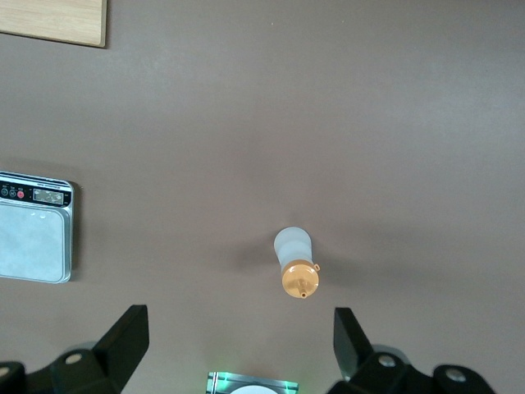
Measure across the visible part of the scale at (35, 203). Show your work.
Actual size ≈ 19.7 cm
Opposite edges: (36, 176), (36, 281)
Apparent size = 281 - 176 = 105 px
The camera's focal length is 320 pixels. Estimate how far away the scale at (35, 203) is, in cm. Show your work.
Depth = focal length * actual size / apparent size = 320 * 19.7 / 105 = 60.0 cm
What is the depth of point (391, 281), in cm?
62.8
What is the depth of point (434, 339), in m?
0.655
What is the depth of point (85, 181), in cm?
59.2
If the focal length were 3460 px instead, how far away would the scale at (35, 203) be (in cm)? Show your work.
Depth = focal length * actual size / apparent size = 3460 * 19.7 / 105 = 649.2 cm
